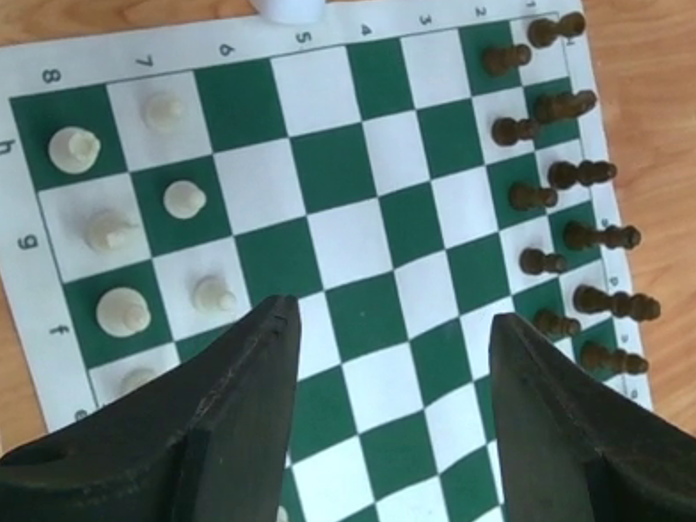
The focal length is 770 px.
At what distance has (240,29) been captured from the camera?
341 millimetres

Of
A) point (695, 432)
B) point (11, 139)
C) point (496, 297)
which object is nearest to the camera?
point (11, 139)

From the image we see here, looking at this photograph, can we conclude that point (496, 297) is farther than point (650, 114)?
No

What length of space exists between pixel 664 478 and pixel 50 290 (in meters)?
0.283

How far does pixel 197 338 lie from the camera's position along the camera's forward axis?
34.1cm

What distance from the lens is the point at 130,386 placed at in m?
0.327

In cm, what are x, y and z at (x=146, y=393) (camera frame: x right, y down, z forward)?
(-2.5, 1.6, 9.8)

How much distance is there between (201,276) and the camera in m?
0.339

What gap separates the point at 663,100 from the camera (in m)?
0.479

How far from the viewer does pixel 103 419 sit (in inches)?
3.50

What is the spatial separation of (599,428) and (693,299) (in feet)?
1.527

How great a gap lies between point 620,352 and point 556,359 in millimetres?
350

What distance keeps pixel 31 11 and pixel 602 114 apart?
317 mm

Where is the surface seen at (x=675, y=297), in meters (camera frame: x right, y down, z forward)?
(0.216, 0.024, 0.494)

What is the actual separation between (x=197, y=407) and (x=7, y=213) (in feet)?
0.791

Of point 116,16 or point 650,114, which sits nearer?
point 116,16

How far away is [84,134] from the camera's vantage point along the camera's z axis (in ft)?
0.999

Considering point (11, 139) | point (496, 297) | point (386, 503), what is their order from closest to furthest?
point (11, 139)
point (386, 503)
point (496, 297)

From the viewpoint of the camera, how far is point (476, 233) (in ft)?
1.347

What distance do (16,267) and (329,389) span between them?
150 mm

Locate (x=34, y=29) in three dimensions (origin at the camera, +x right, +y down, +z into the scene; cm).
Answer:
(-12.2, -9.1, 30.2)

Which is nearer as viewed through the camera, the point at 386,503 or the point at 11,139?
the point at 11,139

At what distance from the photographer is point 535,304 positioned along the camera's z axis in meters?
0.434
